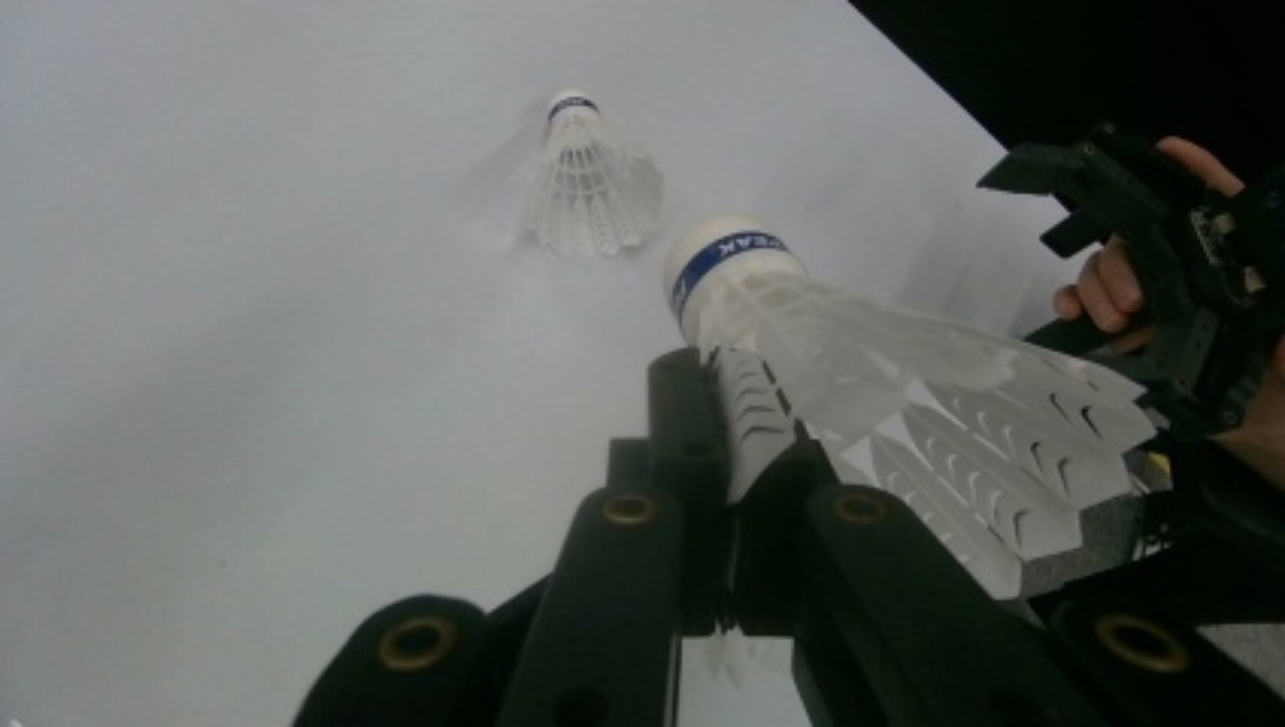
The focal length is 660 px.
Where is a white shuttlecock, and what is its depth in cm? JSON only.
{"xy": [601, 183], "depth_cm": 32.1}
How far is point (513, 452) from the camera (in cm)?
26.5
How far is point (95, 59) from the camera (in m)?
0.26
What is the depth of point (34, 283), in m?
0.22
